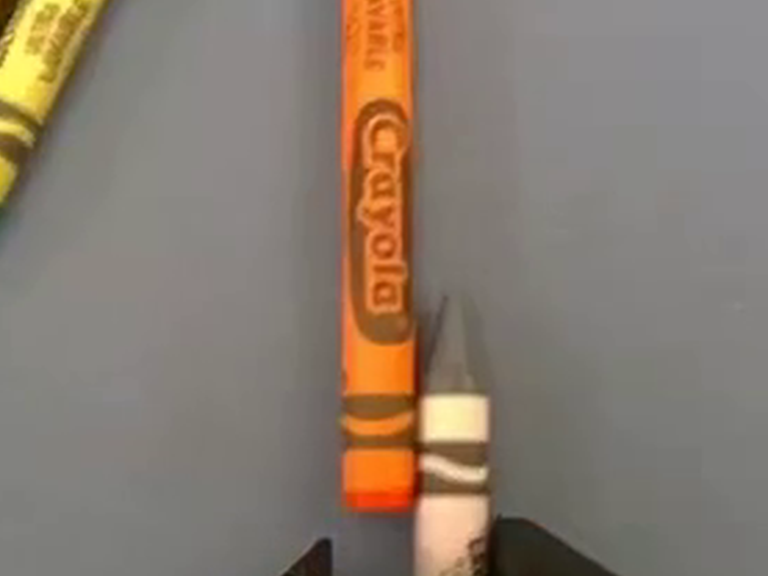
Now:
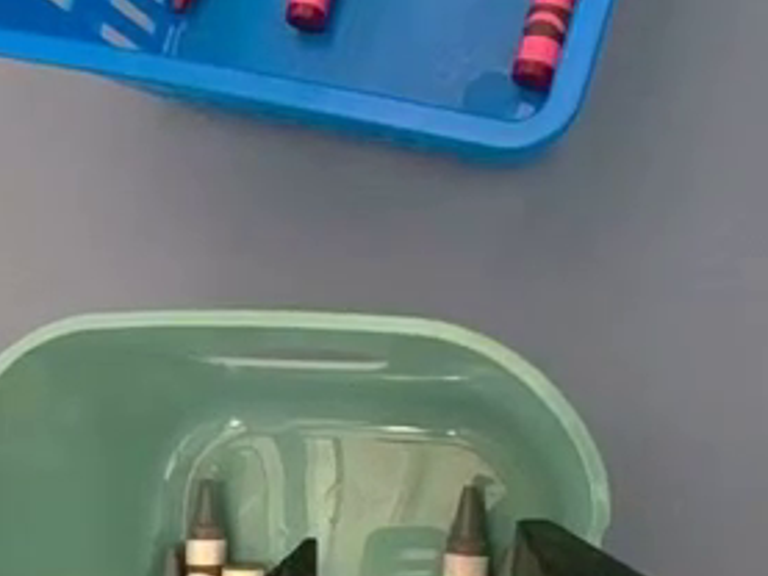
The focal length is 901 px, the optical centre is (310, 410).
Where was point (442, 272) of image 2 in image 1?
out of view
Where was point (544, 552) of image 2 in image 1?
on the gripper
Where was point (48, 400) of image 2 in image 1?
out of view
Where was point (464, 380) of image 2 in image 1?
out of view
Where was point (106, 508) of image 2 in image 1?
out of view
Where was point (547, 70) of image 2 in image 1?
out of view
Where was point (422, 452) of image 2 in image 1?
out of view
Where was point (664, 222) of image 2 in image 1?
out of view
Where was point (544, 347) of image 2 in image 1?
out of view
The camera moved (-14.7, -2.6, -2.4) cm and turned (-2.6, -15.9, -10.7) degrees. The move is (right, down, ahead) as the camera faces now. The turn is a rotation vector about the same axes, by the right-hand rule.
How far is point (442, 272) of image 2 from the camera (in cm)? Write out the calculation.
Match in image 1: out of view, so can't triangulate
Estimated depth ≈ 18.3 cm
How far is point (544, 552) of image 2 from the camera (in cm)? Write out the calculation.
Match in image 1: it moves with the camera, so can't triangulate
Estimated depth ≈ 9.5 cm
